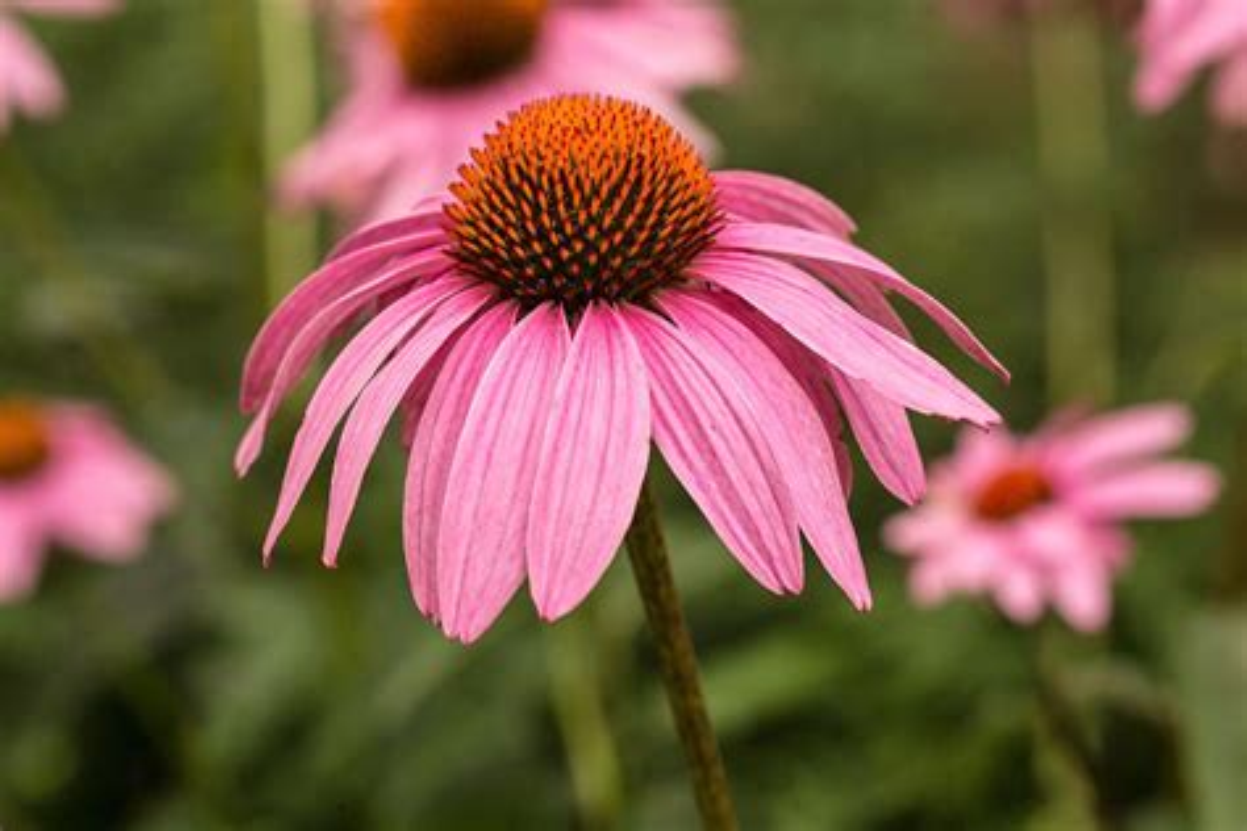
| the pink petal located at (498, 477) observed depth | 31 cm |
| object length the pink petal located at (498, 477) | 4 cm |
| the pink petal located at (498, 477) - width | 1 cm |
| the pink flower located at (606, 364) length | 9 cm |
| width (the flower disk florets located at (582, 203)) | 3 cm |
